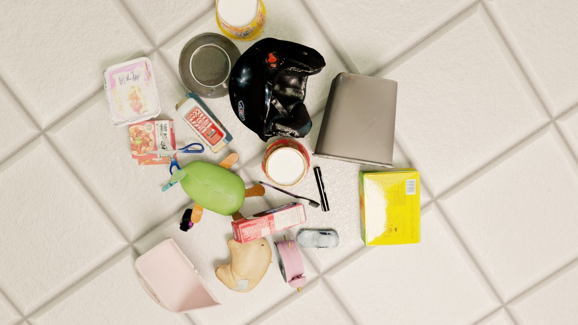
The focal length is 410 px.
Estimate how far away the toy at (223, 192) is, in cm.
114.6
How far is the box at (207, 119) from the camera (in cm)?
112.0
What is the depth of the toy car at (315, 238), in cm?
119.9
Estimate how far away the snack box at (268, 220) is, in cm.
113.1
